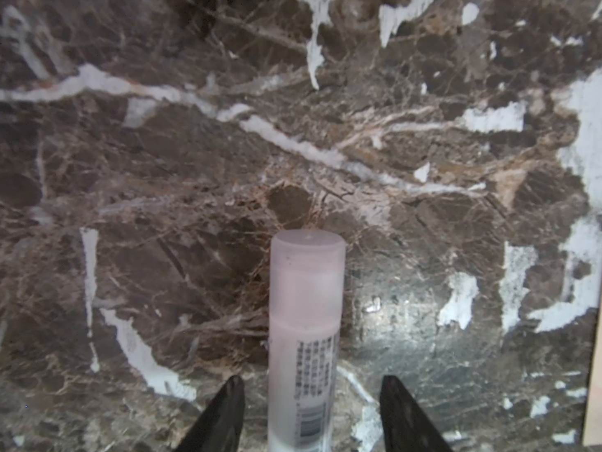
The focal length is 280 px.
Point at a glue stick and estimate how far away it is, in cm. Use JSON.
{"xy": [307, 286], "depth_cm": 8.4}
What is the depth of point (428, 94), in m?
0.099
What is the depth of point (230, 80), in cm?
9.4
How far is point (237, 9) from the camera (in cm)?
9.0
